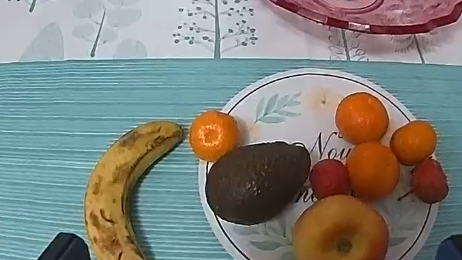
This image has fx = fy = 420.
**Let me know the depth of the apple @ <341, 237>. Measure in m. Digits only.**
0.265

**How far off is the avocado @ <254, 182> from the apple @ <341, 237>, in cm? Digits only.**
7.0

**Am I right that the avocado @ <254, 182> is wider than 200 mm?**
no

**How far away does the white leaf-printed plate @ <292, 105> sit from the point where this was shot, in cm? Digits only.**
37.7

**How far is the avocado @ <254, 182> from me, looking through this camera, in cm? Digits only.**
28.7

